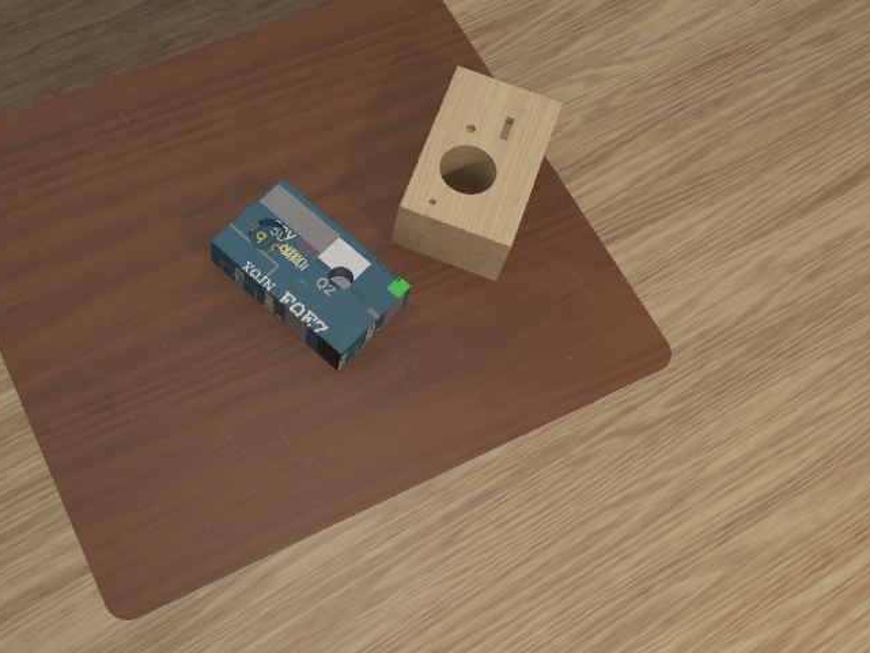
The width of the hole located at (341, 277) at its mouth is 1.4 cm.
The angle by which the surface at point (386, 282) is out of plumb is 90°.
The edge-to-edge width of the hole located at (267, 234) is 2.1 cm.
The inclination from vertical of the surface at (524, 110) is 90°.
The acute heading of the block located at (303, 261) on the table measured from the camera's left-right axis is 40°.
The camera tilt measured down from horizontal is 63°.
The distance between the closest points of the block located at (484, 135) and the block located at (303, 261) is 2.4 cm.
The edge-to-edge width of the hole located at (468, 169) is 3.3 cm.
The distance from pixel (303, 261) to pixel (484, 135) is 12.9 cm.
